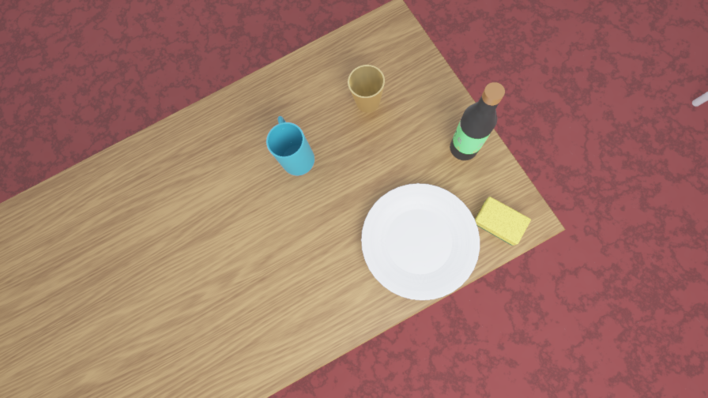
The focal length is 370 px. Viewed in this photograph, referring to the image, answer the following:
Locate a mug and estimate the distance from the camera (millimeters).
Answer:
(288, 144), 812 millimeters

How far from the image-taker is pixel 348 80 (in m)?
0.760

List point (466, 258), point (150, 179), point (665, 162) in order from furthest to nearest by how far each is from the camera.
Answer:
point (665, 162)
point (150, 179)
point (466, 258)

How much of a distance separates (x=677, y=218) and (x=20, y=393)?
202.6 cm

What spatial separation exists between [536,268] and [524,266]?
4.6 cm

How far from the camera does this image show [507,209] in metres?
0.727

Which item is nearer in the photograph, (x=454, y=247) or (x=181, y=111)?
(x=454, y=247)

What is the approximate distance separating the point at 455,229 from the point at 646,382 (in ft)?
3.691

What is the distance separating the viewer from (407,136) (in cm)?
81.3

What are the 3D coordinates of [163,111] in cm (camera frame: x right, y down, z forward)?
(-86.5, -39.7, 169.9)

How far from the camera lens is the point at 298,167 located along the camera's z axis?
76.6 centimetres

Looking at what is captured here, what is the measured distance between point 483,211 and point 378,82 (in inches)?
13.59

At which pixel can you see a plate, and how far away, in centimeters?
(420, 242), 75.2 centimeters

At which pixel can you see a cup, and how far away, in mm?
(367,86), 825 mm

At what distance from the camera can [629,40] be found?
1.597 metres

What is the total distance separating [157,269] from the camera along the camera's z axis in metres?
0.786

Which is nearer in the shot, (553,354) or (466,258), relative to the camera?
(466,258)

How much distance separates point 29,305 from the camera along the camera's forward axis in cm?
79.0

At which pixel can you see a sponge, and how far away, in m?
(502, 221), 0.722 m

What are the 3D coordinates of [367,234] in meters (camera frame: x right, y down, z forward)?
(0.028, 0.072, 0.748)

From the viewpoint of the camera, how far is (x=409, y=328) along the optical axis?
4.565 feet
